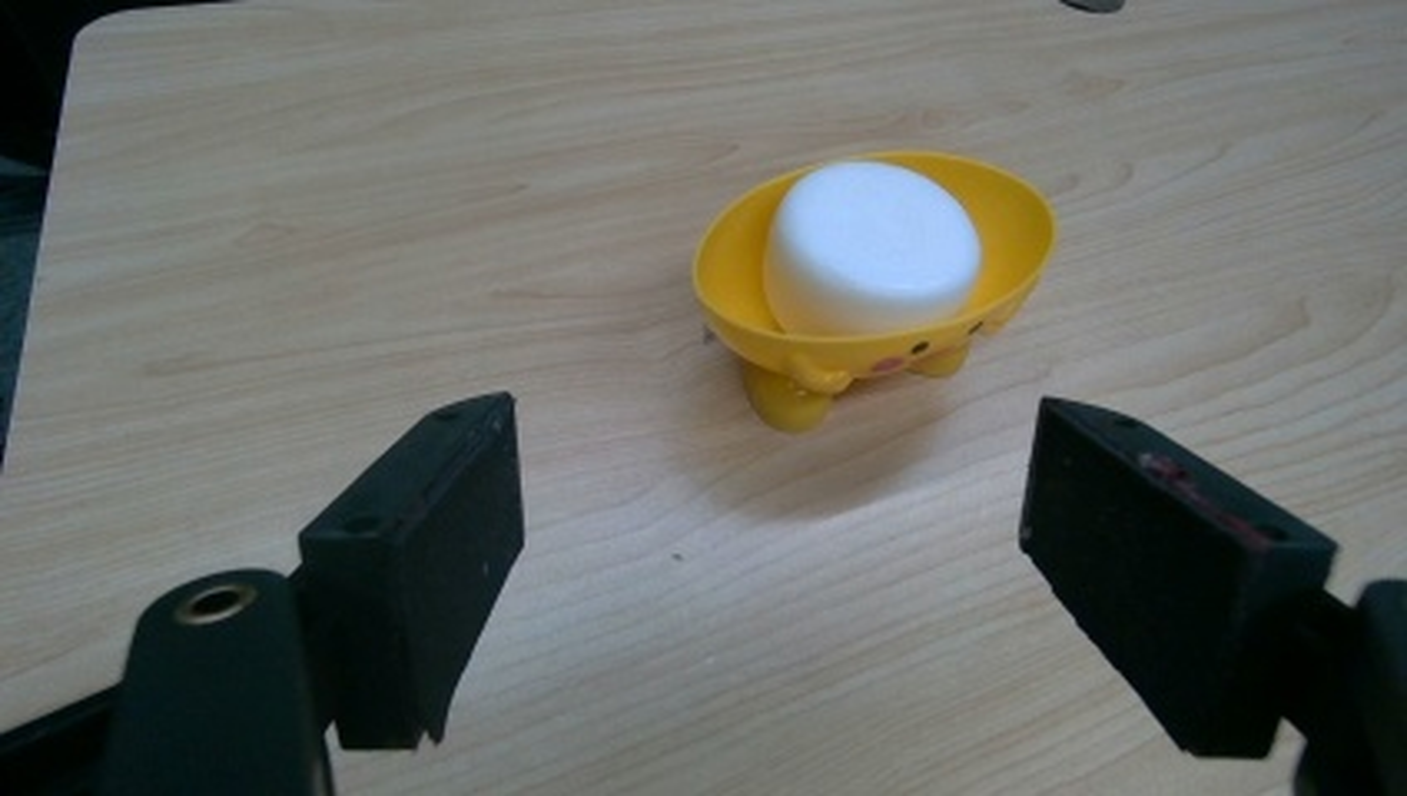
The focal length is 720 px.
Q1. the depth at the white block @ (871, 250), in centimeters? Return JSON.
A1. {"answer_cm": 20.9}

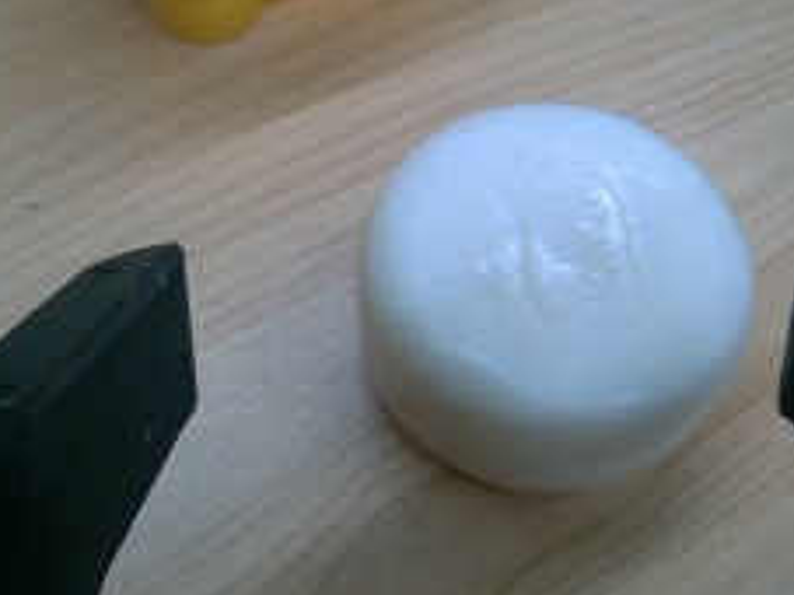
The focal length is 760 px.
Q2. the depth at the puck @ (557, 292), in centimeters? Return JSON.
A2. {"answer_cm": 11.6}

